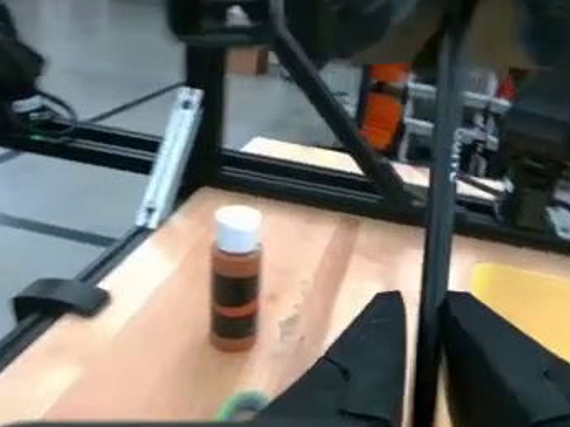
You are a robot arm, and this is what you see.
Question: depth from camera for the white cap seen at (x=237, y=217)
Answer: From the lens, the white cap seen at (x=237, y=217) is about 13.2 inches away.

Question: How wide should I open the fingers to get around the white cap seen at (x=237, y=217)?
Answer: The breadth of the white cap seen at (x=237, y=217) is about 1.0 inches.

